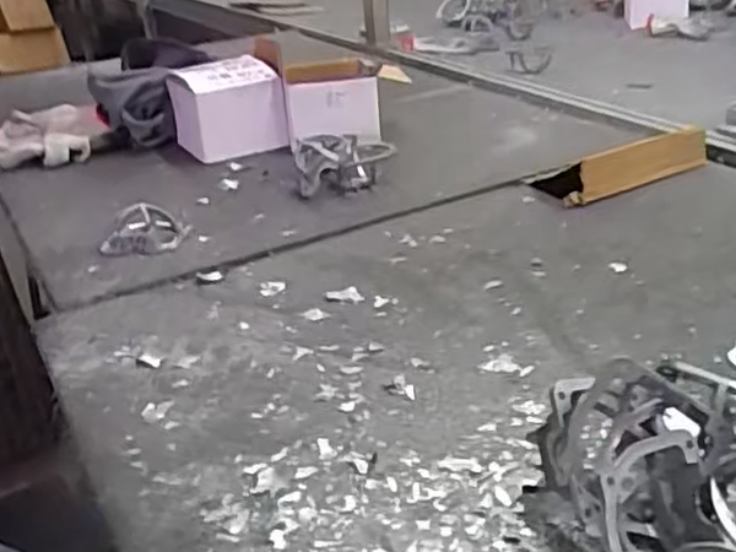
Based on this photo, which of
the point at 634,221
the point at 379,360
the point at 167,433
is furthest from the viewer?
the point at 634,221

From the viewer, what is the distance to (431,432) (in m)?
0.591

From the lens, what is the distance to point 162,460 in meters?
0.579

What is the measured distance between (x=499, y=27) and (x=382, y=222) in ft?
4.442

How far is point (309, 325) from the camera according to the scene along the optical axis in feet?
2.452

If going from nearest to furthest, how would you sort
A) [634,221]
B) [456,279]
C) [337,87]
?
1. [456,279]
2. [634,221]
3. [337,87]

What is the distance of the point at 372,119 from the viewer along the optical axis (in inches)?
48.67

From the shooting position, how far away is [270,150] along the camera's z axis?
1240 millimetres

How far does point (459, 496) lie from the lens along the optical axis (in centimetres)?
52.7

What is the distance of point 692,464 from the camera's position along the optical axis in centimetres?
45.6

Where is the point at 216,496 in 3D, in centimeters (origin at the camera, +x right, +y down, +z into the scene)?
(-9.9, 14.4, 54.0)

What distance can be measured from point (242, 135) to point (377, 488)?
2.636 feet

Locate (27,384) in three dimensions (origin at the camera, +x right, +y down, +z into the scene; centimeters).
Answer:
(-69.7, 22.2, 169.5)

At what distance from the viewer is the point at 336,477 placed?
1.802 feet

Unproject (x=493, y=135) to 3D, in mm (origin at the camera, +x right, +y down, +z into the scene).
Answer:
(188, -209, 1215)

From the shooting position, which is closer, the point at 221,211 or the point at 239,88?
the point at 221,211

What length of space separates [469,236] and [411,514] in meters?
0.447

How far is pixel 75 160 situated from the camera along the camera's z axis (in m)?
1.220

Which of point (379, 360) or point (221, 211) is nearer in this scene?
point (379, 360)

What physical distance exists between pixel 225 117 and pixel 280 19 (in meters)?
1.157

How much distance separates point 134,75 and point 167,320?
24.34 inches

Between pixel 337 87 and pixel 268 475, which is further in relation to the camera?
pixel 337 87

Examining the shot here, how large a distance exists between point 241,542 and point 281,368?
0.666 ft
